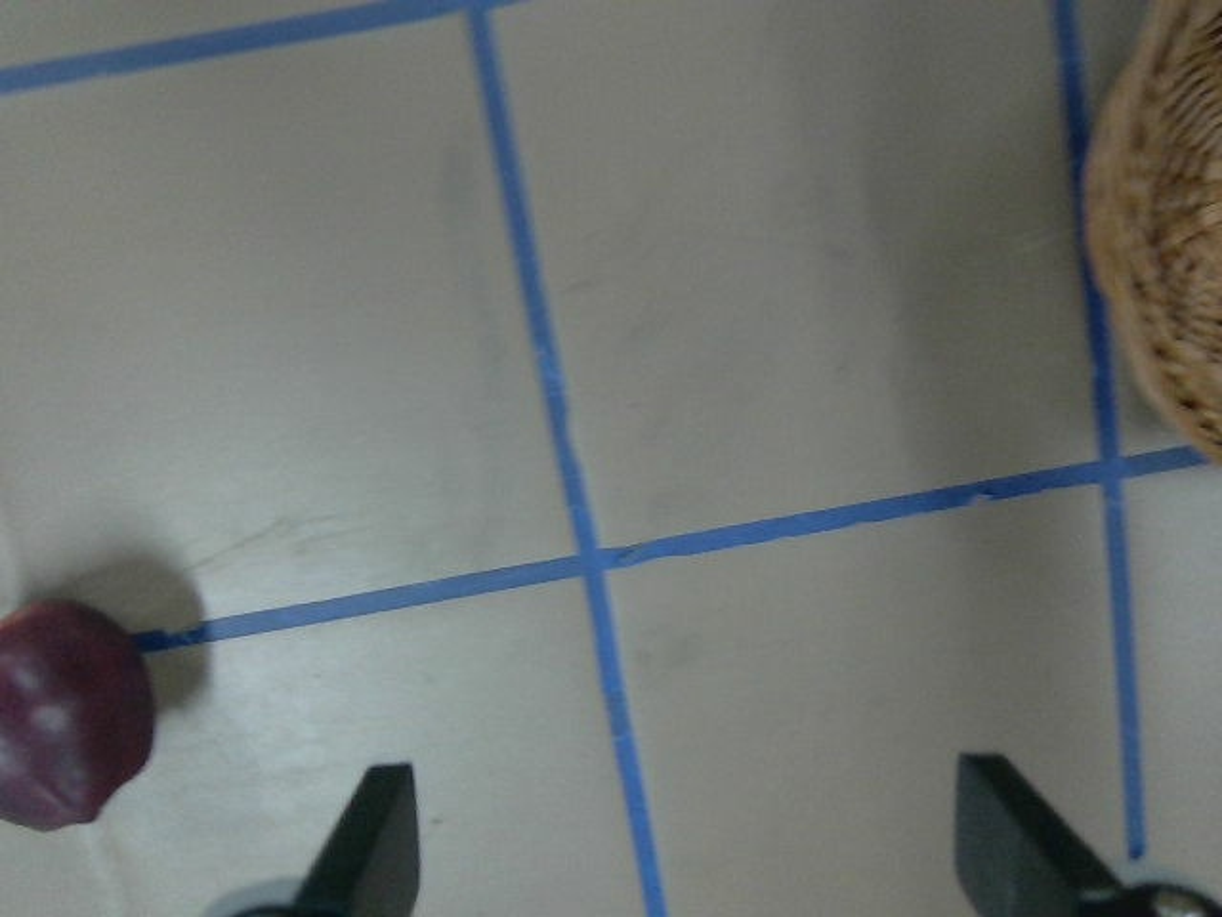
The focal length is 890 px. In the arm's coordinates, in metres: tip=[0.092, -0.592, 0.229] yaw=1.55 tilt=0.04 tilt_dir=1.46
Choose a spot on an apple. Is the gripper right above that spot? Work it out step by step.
Apple: at (79, 715)
Spot straight below the gripper: (622, 531)
Offset right in the image ~ -0.215 m
Offset up in the image ~ -0.059 m
Image right, in the arm's axes = (cos(yaw), sin(yaw)) = (cos(1.55), sin(1.55)) = (0.021, 1.000)
Image up, in the arm's axes = (-sin(yaw), cos(yaw)) = (-1.000, 0.021)
Move = offset right * image right + offset up * image up = -0.215 * (0.021, 1.000) + (-0.059) * (-1.000, 0.021) = (0.054, -0.216) m
Goal = tip + move = (0.092, -0.592) + (0.054, -0.216) = (0.146, -0.808) m
Length of the move = sqrt(0.054**2 + (-0.216)**2) = 0.223 m
Lined up (within 0.02 m)? 0.223 >= 0.02, so no
